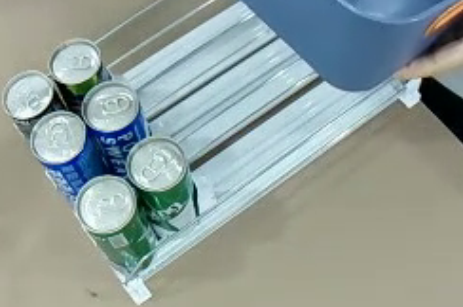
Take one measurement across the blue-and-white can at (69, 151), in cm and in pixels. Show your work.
Real span ≈ 4.7 cm
Opposite edges: (45, 168), (89, 138)
Span in the image = √((89 − 45)² + (168 − 138)²) = 53 px
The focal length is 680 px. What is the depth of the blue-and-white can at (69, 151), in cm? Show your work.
Distance from the camera = focal length × real span ÷ span in the image = 680 × 4.7 ÷ 53 = 60.3 cm
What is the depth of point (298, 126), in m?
0.728
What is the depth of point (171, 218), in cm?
63.8
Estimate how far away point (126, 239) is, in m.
0.583
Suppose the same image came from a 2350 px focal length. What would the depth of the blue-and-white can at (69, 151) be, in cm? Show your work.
Distance from the camera = focal length × real span ÷ span in the image = 2350 × 4.7 ÷ 53 = 208.4 cm
